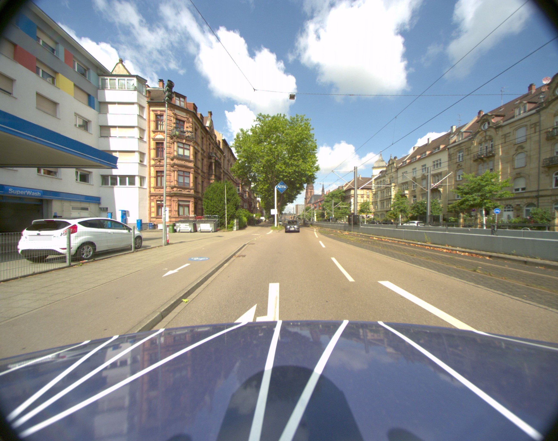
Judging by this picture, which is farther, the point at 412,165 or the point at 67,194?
the point at 412,165

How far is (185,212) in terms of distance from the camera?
81.4ft

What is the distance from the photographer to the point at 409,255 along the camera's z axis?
27.2 feet

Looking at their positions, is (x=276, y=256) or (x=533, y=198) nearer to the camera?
(x=276, y=256)

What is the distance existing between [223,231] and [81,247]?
16648 millimetres

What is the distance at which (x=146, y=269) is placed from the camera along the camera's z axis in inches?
243

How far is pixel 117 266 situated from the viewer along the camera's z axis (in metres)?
6.28

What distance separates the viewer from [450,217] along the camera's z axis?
3278 centimetres

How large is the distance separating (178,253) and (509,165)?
4551 cm

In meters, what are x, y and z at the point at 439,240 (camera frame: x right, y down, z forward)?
(8.14, 0.91, 9.98)

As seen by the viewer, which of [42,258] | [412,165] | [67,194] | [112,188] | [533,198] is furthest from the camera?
[412,165]

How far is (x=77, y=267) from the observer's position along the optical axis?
5.99m

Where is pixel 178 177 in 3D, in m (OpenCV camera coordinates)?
(-12.53, -5.51, 24.21)

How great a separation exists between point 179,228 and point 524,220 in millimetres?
39889

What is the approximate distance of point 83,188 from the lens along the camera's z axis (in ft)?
67.5

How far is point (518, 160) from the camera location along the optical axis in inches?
1129

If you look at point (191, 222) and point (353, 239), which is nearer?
point (353, 239)

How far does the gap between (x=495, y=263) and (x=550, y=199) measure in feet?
108

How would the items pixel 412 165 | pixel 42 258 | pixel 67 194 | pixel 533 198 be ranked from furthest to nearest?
pixel 412 165
pixel 533 198
pixel 67 194
pixel 42 258

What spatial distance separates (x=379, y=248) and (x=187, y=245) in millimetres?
10708

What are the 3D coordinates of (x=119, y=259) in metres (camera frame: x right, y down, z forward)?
(-5.87, 1.35, 7.16)

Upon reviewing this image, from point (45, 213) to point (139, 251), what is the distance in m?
17.2

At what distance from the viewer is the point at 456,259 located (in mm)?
7672
